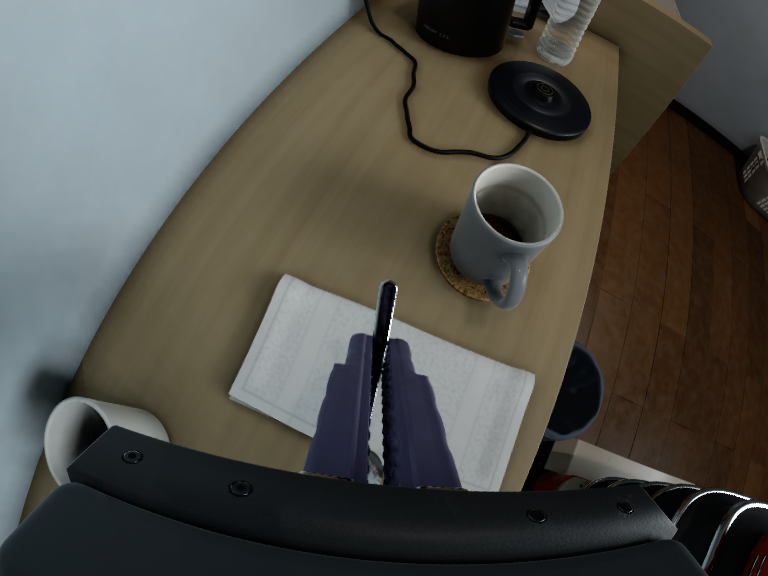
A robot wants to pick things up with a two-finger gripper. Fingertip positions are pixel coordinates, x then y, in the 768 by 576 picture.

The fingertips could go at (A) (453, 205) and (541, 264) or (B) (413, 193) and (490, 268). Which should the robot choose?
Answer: A

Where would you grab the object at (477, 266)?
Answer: [[454, 202], [543, 262]]

